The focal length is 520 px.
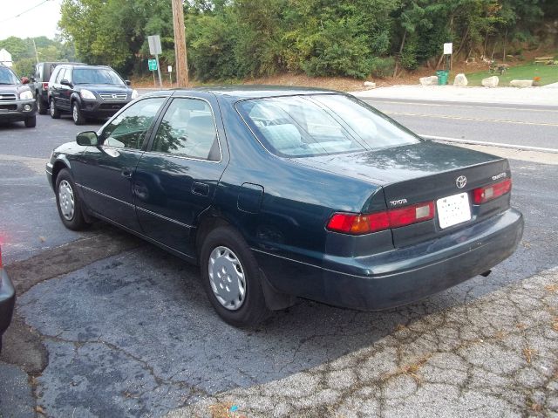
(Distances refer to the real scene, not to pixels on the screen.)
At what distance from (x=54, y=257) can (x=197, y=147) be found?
79.9 inches

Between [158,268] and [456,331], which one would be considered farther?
[158,268]

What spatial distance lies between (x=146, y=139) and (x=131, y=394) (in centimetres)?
213

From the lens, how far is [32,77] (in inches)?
841

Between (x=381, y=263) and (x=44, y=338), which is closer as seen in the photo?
(x=381, y=263)

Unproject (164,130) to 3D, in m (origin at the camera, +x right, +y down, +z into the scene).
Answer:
(-0.90, -0.62, 4.07)

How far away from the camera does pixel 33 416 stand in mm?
2580

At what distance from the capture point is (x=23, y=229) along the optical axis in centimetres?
562

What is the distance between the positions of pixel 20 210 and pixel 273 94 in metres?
4.13

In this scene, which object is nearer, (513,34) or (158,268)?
(158,268)

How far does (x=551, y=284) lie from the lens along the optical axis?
12.9 feet

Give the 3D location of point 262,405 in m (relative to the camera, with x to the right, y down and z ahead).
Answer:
(-0.08, 1.00, 2.62)

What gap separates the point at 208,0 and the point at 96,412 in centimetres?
5216

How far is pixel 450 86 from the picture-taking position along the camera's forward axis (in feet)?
101

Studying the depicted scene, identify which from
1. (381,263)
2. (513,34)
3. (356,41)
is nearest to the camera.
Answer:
(381,263)

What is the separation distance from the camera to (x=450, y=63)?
3991 centimetres

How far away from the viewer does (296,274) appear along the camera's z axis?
114 inches

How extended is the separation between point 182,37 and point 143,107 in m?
13.1

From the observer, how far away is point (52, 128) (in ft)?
48.3

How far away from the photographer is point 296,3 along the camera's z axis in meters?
35.8

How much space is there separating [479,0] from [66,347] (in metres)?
41.2

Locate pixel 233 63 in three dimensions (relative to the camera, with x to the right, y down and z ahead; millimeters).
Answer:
(-3778, -12019, 42719)

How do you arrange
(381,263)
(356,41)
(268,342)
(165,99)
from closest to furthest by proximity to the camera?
1. (381,263)
2. (268,342)
3. (165,99)
4. (356,41)
